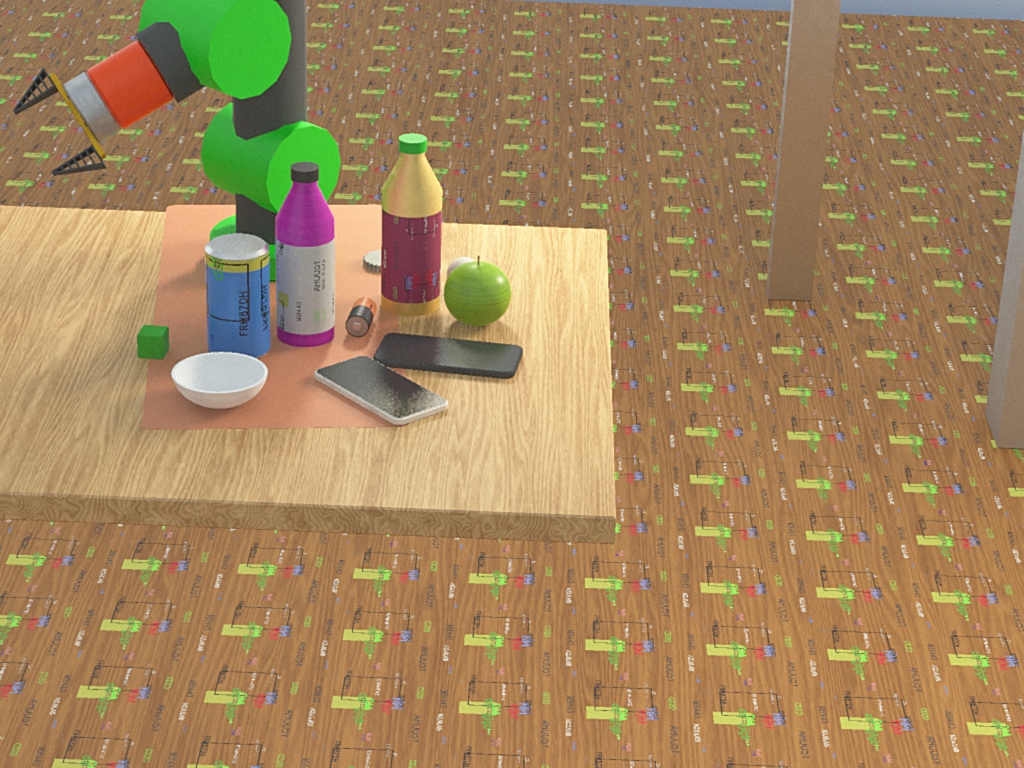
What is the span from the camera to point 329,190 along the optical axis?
2.627 meters

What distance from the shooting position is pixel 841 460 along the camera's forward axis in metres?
4.331

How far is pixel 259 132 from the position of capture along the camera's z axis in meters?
2.570

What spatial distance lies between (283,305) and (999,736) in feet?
5.178

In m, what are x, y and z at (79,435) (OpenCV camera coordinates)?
(-0.423, 0.050, 2.263)

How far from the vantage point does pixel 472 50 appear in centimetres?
653.8

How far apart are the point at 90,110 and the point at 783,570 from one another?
192.3 cm

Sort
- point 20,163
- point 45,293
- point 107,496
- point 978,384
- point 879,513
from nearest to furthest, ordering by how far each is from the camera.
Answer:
1. point 107,496
2. point 45,293
3. point 879,513
4. point 978,384
5. point 20,163

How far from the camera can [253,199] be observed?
8.540ft

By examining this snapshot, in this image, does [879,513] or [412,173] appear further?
[879,513]

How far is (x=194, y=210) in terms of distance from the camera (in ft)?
9.219

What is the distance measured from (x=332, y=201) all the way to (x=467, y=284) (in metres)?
2.996

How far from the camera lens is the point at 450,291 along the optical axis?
8.209 feet

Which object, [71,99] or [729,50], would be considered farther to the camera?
[729,50]

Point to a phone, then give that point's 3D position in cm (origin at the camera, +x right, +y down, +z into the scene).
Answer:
[449, 355], at (-6.6, -3.0, 243.9)

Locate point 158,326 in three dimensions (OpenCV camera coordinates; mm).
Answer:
(-372, -60, 2435)

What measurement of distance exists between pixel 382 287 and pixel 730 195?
3.106 meters

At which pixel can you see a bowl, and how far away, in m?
[219, 379], 2.370 m

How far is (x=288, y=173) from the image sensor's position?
101.32 inches
